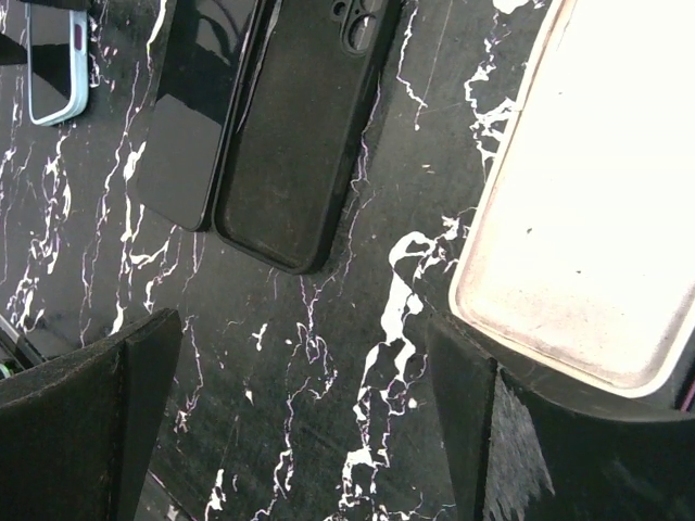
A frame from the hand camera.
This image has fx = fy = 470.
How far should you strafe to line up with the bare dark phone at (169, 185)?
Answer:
3 inches left
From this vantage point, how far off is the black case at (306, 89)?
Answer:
9 inches
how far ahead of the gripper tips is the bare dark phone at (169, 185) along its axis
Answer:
6 inches
